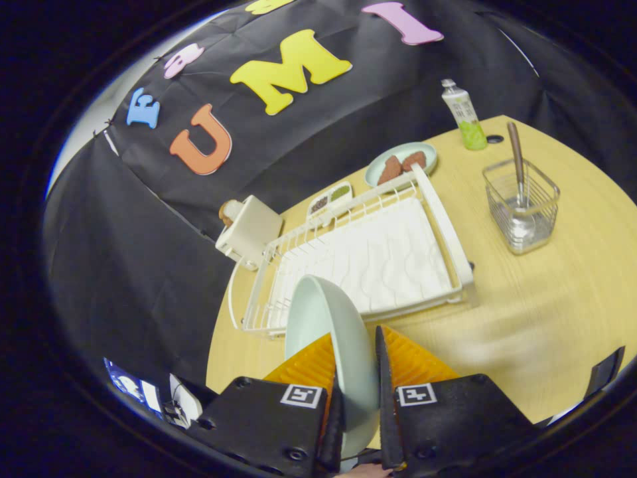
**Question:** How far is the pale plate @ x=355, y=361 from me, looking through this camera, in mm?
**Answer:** 89

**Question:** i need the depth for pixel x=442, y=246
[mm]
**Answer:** 276

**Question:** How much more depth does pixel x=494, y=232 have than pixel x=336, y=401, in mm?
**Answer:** 167

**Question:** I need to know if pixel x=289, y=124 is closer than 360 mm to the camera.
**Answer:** nope

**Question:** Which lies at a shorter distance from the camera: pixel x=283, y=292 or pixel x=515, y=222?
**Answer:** pixel x=515, y=222

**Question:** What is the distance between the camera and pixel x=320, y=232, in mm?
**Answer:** 526

